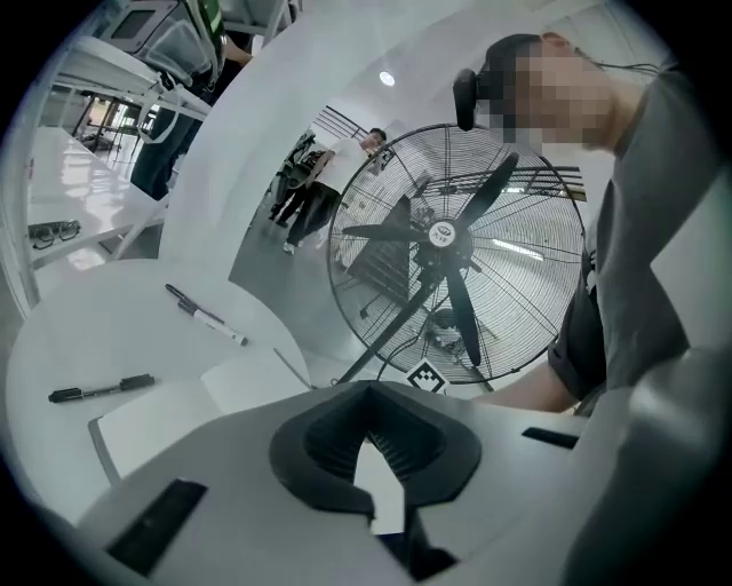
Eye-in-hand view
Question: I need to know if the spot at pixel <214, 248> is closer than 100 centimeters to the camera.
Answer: yes

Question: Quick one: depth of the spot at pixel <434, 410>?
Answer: Roughly 6.7 centimeters.

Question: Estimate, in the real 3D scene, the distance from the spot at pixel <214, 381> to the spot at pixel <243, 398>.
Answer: Estimated: 4.6 centimeters.

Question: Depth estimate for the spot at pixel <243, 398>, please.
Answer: About 18.9 centimeters from the camera.

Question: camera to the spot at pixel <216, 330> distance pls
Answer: The spot at pixel <216, 330> sits about 24.5 centimeters away.

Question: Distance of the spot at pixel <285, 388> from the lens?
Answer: Its depth is about 25.2 centimeters.

